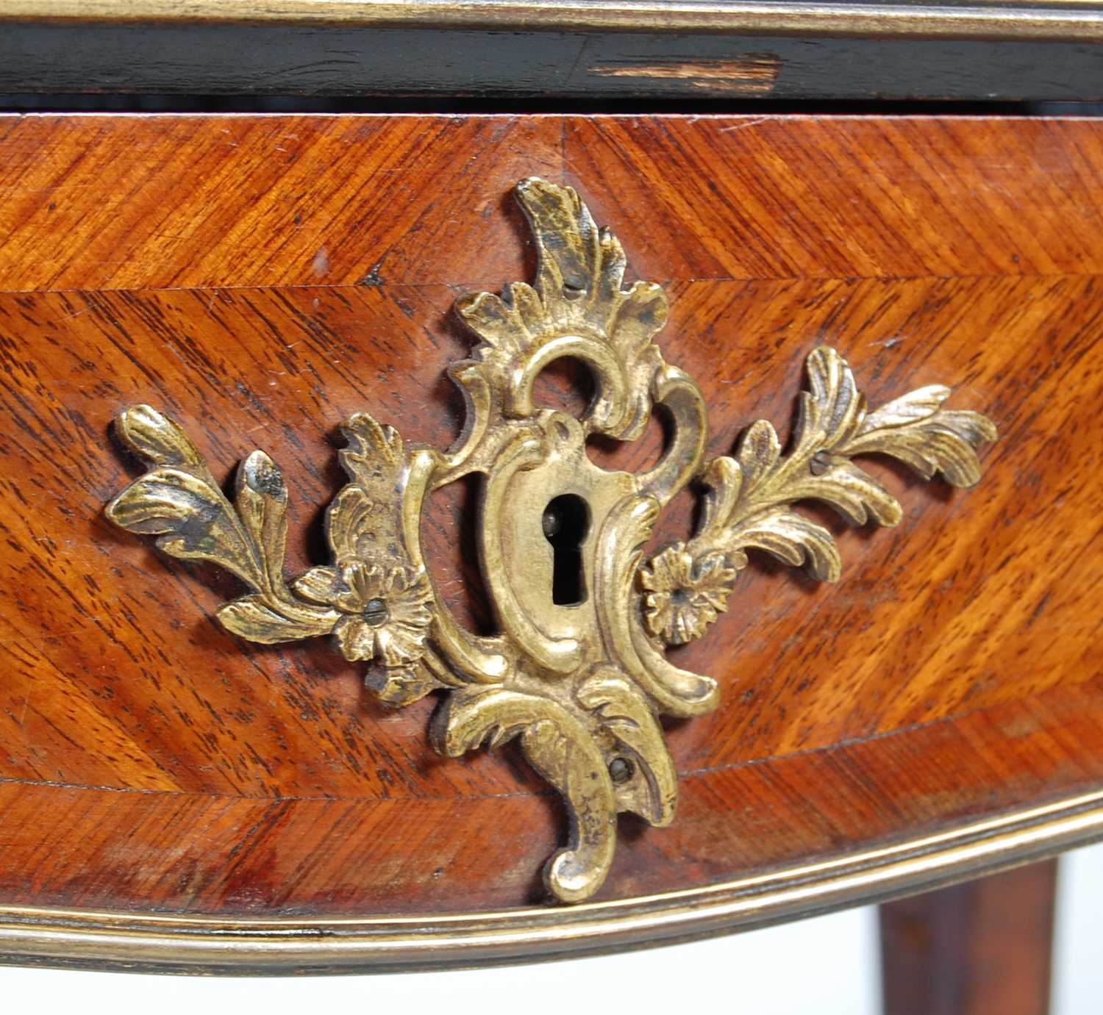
Prompt: how wide the table leg @ (971, 948) is, in centimetres? Tell me briefly.
Response: Measured across, the table leg @ (971, 948) comes to 3.7 cm.

Prompt: Could you tell me the width of the flower petal ornament @ (551, 529), in centimetres? Tell me briefly.
Response: The width of the flower petal ornament @ (551, 529) is 11.9 cm.

Prompt: Between the table leg @ (971, 948) and the keyhole @ (567, 547), what's closest to the camera? Answer in a sentence.
Response: Looking at the table leg @ (971, 948) and the keyhole @ (567, 547), what sits nearer the lens is the keyhole.

Prompt: Work out how far the flower petal ornament @ (551, 529) is from the camera's viewpoint. Use centimetres. Use a full sentence.
Response: The camera's distance to the flower petal ornament @ (551, 529) comes out to 31.8 cm.

Prompt: Estimate the actual length of the keyhole @ (567, 547). Use centimetres. Answer in a sentence.
Response: The physical length of the keyhole @ (567, 547) comes to roughly 1.5 cm.

